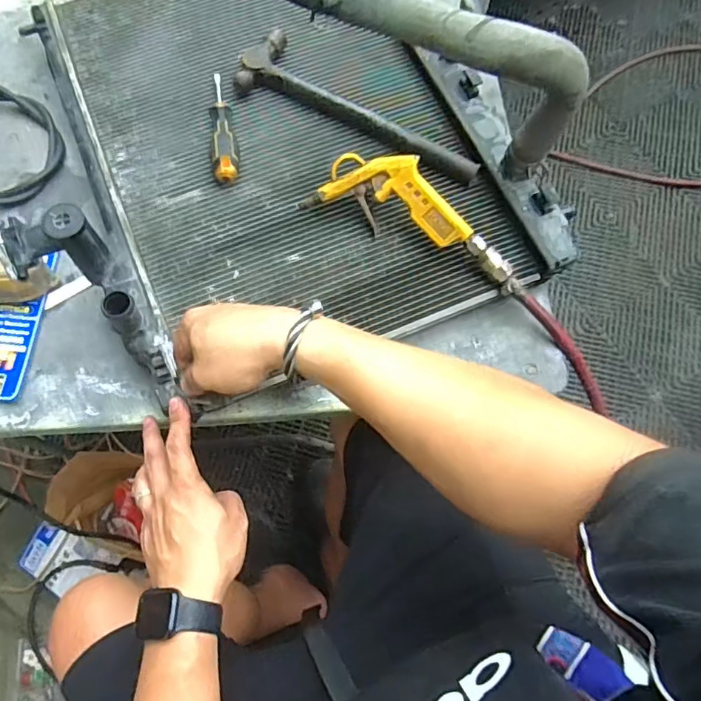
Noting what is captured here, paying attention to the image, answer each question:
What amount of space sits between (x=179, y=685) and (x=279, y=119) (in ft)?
1.85

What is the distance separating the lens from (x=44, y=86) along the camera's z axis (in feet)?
2.25

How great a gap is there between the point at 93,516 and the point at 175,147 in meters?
0.72

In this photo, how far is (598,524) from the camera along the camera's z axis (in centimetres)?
32.4

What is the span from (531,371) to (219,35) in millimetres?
535

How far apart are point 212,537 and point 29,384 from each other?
0.880 ft

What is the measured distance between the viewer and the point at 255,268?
1.818 ft

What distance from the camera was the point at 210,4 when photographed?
670mm

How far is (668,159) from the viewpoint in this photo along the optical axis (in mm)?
1482

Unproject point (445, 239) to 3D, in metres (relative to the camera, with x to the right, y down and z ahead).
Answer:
(0.088, -0.107, 0.547)

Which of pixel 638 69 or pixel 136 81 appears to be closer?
pixel 136 81

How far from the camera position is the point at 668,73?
1.58 meters

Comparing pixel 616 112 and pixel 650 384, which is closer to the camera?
pixel 650 384

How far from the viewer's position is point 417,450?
0.37 metres

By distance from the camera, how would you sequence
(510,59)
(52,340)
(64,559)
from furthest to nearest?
1. (64,559)
2. (52,340)
3. (510,59)

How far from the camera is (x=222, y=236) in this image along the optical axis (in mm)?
561

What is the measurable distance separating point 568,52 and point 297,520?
3.044 ft

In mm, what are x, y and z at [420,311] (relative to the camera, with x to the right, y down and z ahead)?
(66, -38, 563)

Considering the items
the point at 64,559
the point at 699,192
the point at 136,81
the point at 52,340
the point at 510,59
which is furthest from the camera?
the point at 699,192

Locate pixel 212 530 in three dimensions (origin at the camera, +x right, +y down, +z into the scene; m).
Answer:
(-0.118, 0.151, 0.436)

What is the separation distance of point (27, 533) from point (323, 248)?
36.54 inches

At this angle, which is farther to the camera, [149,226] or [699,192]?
[699,192]

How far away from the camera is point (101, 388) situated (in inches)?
21.02
